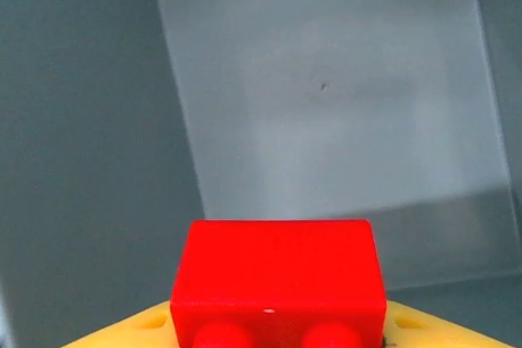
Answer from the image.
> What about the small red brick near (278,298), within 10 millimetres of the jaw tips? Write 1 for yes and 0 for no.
0
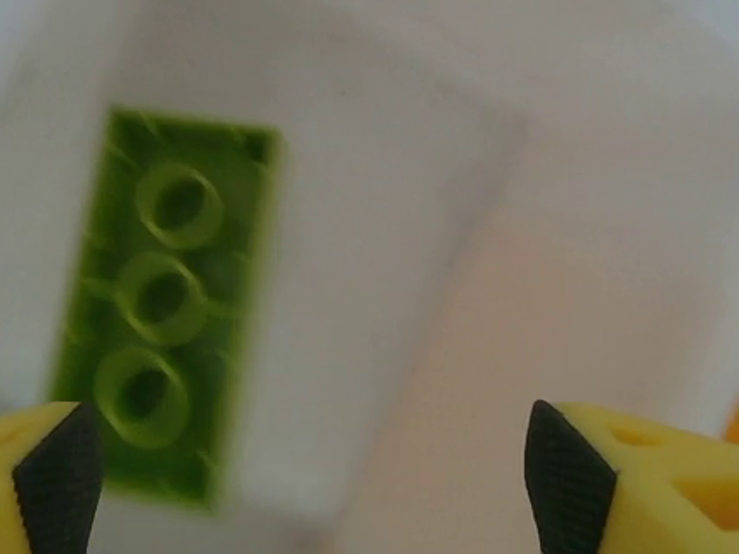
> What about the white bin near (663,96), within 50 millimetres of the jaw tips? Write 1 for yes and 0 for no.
0
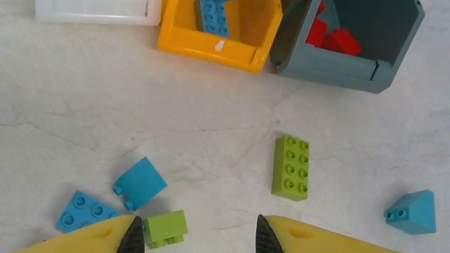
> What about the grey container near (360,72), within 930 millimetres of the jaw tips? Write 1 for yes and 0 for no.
1
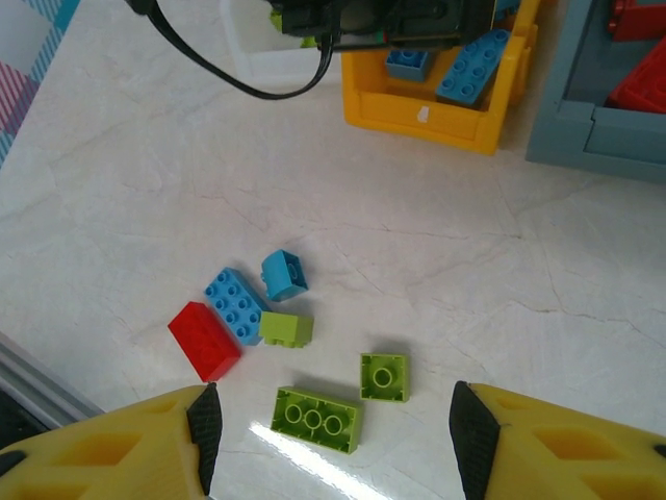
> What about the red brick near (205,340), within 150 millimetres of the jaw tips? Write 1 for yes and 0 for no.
0
